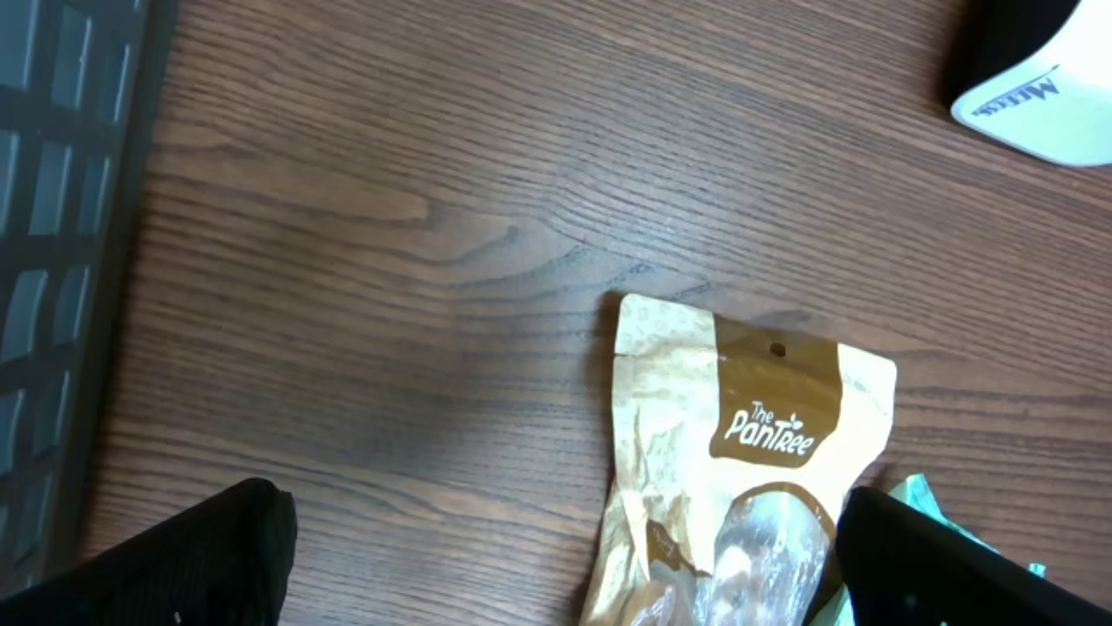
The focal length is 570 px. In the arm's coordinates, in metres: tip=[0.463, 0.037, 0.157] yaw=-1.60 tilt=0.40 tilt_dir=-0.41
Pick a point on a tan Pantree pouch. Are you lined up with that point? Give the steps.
Tan Pantree pouch: at (754, 407)
Spot straight below the gripper: (501, 357)
Gap right in the image ≈ 0.103 m
Gap up in the image ≈ -0.017 m
Image right, in the arm's axes = (cos(yaw), sin(yaw)) = (cos(-1.60), sin(-1.60)) = (-0.029, -1.000)
Image up, in the arm's axes = (-sin(yaw), cos(yaw)) = (1.000, -0.029)
Move = gap right × image right + gap up × image up = 0.103 × (-0.029, -1.000) + (-0.017) × (1.000, -0.029) = (-0.020, -0.103) m
New position = tip + move = (0.463, 0.037) + (-0.020, -0.103) = (0.443, -0.066) m
Distance to move = √((-0.020)² + (-0.103)²) = 0.105 m
Lined up (within 0.02 m)? 0.105 ≥ 0.02, so no
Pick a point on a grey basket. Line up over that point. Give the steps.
Grey basket: at (82, 46)
Spot straight below the gripper: (501, 357)
Gap right in the image ≈ -0.122 m
Gap up in the image ≈ 0.102 m
Image right, in the arm's axes = (cos(yaw), sin(yaw)) = (cos(-1.60), sin(-1.60)) = (-0.029, -1.000)
Image up, in the arm's axes = (-sin(yaw), cos(yaw)) = (1.000, -0.029)
Move = gap right × image right + gap up × image up = -0.122 × (-0.029, -1.000) + 0.102 × (1.000, -0.029) = (0.106, 0.119) m
New position = tip + move = (0.463, 0.037) + (0.106, 0.119) = (0.569, 0.156) m
Distance to move = √(0.106² + 0.119²) = 0.159 m
Lined up before moving (within 0.02 m)? 0.159 ≥ 0.02, so no
